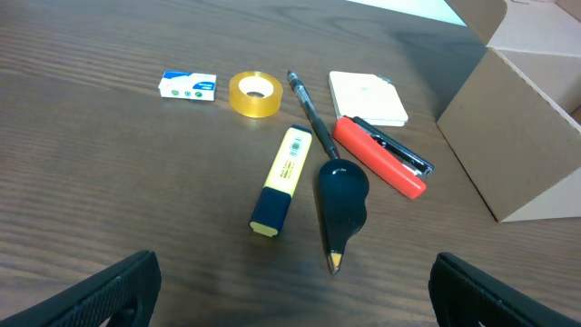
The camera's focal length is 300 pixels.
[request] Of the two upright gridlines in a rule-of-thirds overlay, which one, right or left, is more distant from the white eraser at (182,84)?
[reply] right
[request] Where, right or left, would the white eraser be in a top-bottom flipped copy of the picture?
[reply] left
